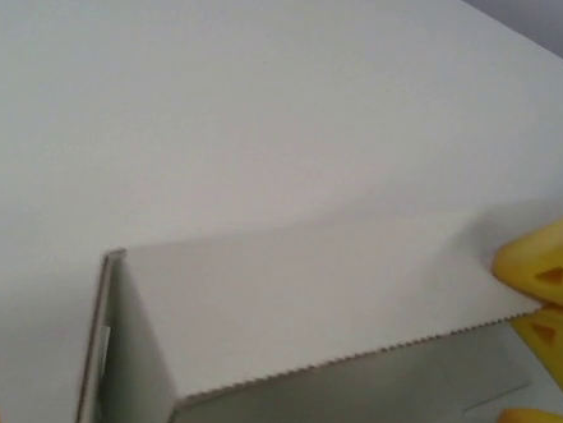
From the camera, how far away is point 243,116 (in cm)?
33.0

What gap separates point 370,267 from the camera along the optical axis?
0.415 feet

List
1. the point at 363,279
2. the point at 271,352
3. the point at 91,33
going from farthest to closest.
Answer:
the point at 91,33
the point at 363,279
the point at 271,352

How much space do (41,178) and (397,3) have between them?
0.473m

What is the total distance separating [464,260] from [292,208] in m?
0.152

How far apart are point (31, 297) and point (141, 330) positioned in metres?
0.121

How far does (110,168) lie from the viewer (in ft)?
0.851

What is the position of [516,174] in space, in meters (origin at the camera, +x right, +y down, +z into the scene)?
(0.174, -0.027, 0.386)

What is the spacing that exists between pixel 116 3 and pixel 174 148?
17.8 centimetres

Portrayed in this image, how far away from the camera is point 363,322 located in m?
0.110

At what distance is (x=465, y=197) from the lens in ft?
1.124

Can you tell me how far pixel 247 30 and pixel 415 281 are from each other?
346 mm

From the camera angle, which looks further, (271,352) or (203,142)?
(203,142)

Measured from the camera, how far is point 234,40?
0.404 meters

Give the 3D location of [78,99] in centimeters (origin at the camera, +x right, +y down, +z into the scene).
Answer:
(-12.0, -6.6, 29.3)

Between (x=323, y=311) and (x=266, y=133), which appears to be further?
(x=266, y=133)

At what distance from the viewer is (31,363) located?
175 millimetres

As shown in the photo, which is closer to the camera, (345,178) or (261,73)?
(345,178)

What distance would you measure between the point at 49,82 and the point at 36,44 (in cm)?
4.5

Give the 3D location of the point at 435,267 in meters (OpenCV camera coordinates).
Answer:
(0.040, 0.015, 0.131)

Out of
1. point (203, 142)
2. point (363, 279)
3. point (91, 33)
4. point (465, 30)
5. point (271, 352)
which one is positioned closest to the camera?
point (271, 352)

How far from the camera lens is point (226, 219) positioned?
0.848ft

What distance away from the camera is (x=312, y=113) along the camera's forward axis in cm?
35.9
